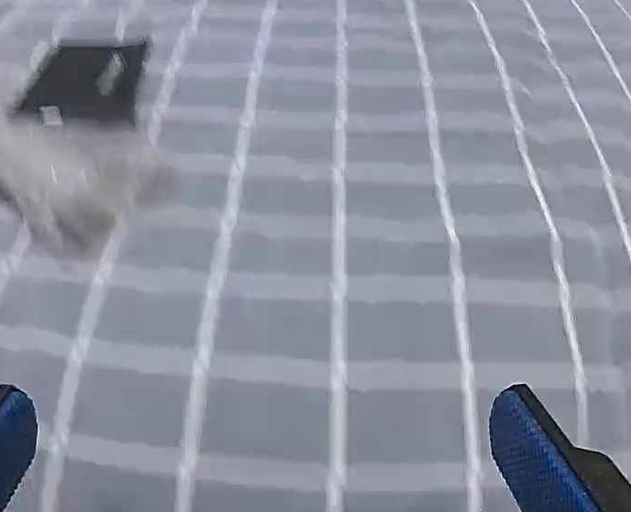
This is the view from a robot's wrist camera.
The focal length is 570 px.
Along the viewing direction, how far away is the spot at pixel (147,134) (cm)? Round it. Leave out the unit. 28
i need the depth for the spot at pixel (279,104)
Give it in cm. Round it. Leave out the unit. 30
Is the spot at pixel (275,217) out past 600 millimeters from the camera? no
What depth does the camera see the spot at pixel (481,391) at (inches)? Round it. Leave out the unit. 8
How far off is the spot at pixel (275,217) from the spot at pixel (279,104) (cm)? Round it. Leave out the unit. 8
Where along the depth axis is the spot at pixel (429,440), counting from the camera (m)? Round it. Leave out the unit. 0.19
